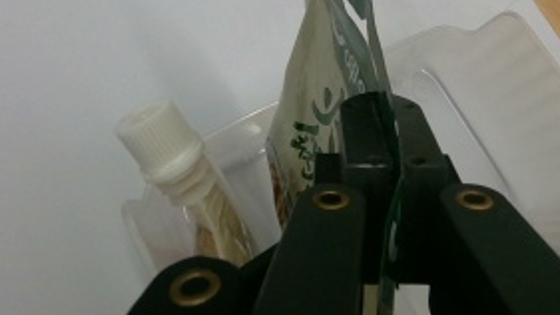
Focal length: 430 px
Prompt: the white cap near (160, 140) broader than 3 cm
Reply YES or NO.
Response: NO

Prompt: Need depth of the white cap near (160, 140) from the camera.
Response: 0.111 m

